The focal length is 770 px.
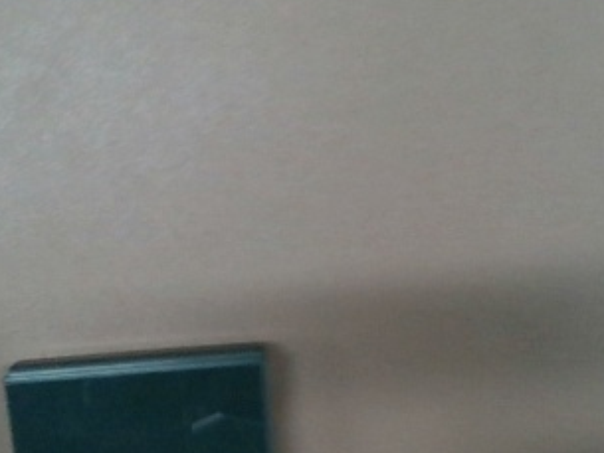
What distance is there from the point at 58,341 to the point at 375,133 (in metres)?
0.110

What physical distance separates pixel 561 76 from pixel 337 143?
0.064m

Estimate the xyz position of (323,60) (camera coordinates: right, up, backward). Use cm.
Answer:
(0.6, 4.6, -21.9)

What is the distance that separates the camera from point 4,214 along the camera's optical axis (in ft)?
0.715

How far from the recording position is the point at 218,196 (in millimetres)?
220

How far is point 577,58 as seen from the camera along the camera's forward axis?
0.726 ft

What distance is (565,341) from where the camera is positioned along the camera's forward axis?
223 millimetres

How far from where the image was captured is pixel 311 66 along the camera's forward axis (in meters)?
0.219

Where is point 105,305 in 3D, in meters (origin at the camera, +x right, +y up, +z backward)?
(-0.057, -0.023, -0.220)

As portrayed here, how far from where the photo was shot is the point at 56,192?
0.218 metres

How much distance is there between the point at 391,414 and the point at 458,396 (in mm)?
20

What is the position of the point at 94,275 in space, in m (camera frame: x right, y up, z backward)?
(-0.061, -0.014, -0.219)

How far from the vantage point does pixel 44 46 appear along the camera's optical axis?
21.7cm

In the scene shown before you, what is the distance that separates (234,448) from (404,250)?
73 millimetres

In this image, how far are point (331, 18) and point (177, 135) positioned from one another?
5.4cm

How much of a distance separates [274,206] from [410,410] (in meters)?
0.071

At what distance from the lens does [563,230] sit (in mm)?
222

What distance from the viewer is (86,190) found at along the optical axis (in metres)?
0.218
